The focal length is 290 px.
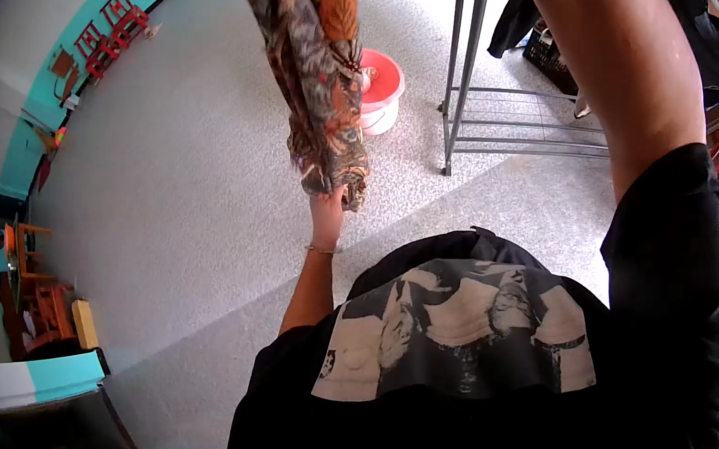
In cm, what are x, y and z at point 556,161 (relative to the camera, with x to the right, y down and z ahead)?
(106.0, -34.2, 129.9)

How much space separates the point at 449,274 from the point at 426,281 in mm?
23

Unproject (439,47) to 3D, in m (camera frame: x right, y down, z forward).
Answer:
(0.470, -1.098, 1.517)

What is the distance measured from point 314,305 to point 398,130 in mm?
1223

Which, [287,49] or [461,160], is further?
[461,160]

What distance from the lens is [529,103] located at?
135.5 cm

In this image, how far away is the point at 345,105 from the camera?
26.5 centimetres

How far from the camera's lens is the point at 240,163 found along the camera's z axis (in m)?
1.654

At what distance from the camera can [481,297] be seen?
0.707 ft

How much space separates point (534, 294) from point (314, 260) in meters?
0.346

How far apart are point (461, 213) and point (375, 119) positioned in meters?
0.606

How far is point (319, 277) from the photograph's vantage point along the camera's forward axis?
1.532 feet

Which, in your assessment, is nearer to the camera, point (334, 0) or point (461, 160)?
point (334, 0)

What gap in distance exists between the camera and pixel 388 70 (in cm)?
121.5

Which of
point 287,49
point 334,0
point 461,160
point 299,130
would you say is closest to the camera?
point 334,0

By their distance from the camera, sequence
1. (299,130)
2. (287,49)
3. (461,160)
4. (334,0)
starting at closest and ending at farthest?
(334,0) < (287,49) < (299,130) < (461,160)

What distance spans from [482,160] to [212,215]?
5.142 feet

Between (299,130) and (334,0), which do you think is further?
(299,130)

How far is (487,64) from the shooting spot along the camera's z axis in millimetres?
1419

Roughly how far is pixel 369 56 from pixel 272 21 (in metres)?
1.314

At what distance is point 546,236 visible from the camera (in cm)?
124.0

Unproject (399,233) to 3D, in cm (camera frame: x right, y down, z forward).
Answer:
(19.5, 4.4, 141.4)

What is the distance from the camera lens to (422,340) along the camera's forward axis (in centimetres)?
20.7
